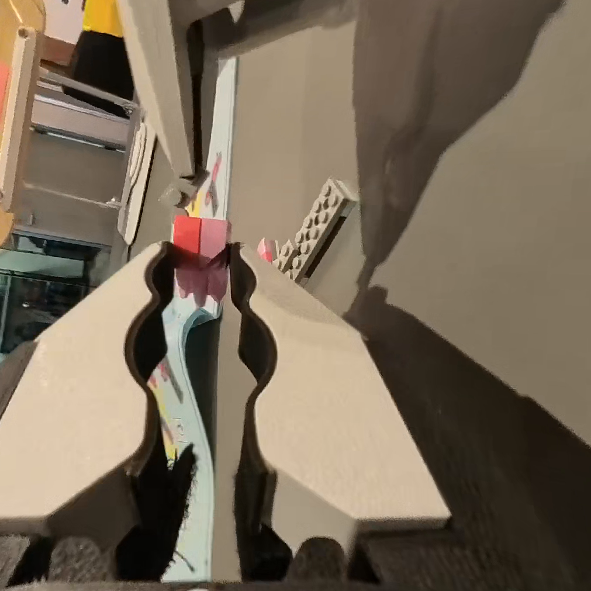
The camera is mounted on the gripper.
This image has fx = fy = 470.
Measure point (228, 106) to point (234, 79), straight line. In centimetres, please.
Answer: 2 cm
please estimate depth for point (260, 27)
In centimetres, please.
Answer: 14 cm
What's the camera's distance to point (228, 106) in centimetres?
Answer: 34 cm
